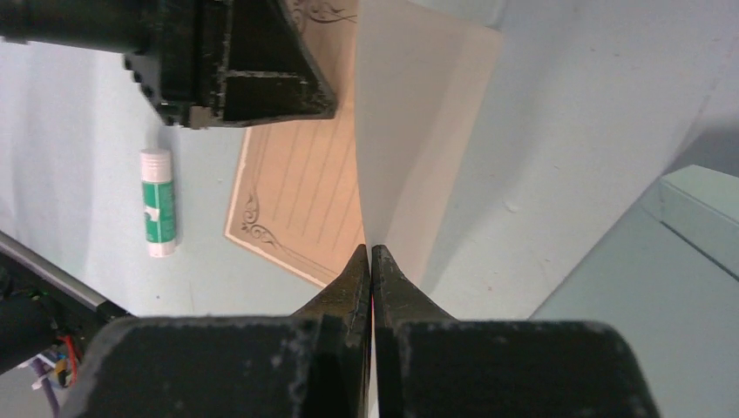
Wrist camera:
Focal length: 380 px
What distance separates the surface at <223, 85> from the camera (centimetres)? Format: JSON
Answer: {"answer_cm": 15.3}
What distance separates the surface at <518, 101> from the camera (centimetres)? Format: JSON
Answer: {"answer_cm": 19.1}
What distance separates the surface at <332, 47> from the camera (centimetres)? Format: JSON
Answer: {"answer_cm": 21.4}
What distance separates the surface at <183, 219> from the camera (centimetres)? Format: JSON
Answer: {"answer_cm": 29.0}
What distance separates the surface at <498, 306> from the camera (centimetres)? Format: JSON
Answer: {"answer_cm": 22.6}
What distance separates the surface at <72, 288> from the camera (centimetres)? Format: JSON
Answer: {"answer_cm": 35.8}
